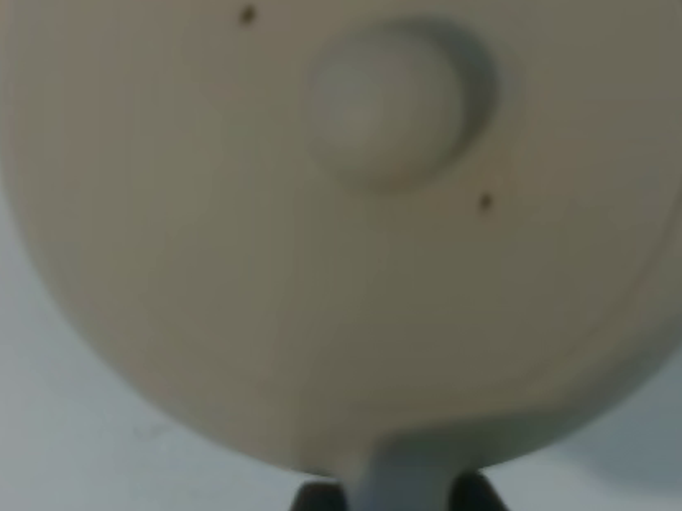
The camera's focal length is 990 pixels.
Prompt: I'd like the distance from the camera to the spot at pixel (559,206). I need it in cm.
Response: Around 12.7 cm

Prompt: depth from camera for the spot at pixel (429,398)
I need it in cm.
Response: Around 13.2 cm

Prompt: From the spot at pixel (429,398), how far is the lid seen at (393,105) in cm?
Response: Around 3.9 cm

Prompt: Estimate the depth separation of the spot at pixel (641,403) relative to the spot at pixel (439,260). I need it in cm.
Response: Around 5.1 cm

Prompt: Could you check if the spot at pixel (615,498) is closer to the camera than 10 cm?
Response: Nope

